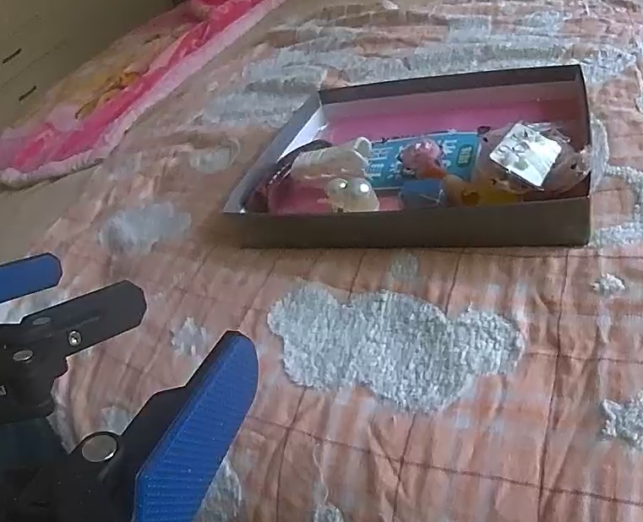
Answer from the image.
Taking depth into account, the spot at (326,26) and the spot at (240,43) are 27.9 cm apart.
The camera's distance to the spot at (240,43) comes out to 105.7 cm.
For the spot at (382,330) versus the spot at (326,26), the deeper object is the spot at (326,26).
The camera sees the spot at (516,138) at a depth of 34.5 cm.
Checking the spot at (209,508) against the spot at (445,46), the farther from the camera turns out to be the spot at (445,46).
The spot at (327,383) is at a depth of 33.1 cm.
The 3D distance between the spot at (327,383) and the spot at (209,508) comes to 12.2 cm.
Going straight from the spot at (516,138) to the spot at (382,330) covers 16.7 cm.
